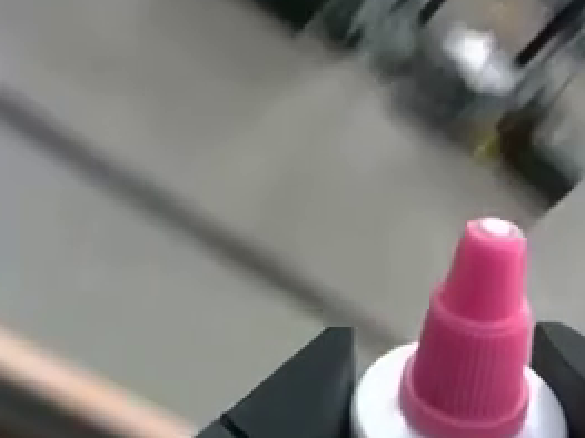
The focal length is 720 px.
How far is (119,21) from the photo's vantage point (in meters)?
2.30

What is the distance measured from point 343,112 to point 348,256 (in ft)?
2.37

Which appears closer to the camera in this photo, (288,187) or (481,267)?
(481,267)

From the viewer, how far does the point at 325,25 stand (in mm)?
2856

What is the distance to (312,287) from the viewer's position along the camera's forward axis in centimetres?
200.7

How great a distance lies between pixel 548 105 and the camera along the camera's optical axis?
3417 mm

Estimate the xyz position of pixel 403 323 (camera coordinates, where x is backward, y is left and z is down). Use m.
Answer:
(-2.132, -0.336, 0.311)

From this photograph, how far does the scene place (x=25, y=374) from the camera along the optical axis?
0.914ft

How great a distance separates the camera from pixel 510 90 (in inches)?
127.53

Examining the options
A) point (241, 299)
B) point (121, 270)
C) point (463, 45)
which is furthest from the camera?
point (463, 45)

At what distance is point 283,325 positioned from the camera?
1865 millimetres

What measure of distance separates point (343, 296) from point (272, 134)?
2.027 ft

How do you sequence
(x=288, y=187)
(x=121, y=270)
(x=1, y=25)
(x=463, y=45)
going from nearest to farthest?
(x=121, y=270) → (x=1, y=25) → (x=288, y=187) → (x=463, y=45)

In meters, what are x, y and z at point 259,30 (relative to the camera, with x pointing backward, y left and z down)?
(-2.712, 0.111, -0.691)

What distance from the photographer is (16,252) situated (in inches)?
62.86

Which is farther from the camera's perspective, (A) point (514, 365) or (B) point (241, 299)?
(B) point (241, 299)

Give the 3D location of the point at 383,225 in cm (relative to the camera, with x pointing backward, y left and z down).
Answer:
(-240.0, -31.0, 2.2)

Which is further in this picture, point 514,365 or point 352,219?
point 352,219

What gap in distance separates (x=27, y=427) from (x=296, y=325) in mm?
1632

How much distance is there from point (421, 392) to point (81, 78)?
6.857 feet

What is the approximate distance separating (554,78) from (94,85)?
2.50 meters

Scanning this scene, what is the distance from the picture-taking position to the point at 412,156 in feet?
9.22

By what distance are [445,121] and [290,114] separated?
0.92 metres
